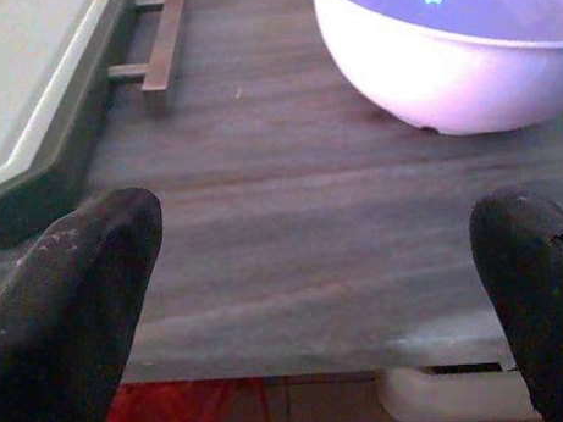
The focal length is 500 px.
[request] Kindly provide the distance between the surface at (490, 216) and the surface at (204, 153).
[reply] Roughly 140 mm.
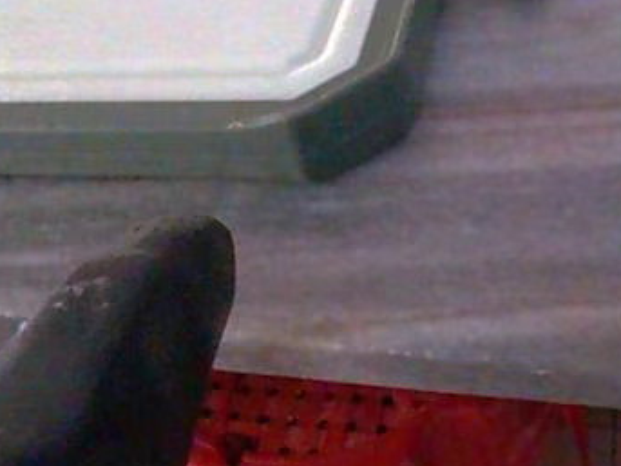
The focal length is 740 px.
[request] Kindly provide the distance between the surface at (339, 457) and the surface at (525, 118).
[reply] Roughly 288 mm.
